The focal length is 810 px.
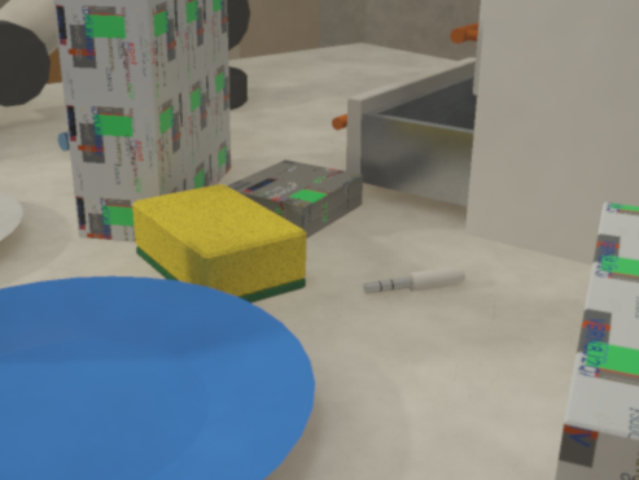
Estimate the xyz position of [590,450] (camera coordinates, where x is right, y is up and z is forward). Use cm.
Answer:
(6.6, -5.1, 20.0)

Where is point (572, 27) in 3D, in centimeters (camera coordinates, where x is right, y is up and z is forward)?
(15.1, 12.7, 48.8)

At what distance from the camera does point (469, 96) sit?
0.75 m

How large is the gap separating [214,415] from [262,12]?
103.71 inches

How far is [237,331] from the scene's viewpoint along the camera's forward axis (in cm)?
41.2

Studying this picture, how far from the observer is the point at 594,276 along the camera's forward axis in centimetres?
27.6

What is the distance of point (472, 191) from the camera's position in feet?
1.84

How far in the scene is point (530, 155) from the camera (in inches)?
20.78

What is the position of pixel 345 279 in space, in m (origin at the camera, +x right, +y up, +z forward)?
(0.016, -0.024, 0.502)

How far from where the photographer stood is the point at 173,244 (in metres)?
0.47

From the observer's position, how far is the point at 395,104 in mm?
647

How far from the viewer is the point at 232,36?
877 millimetres

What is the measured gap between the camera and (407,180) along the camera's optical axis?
2.006 feet
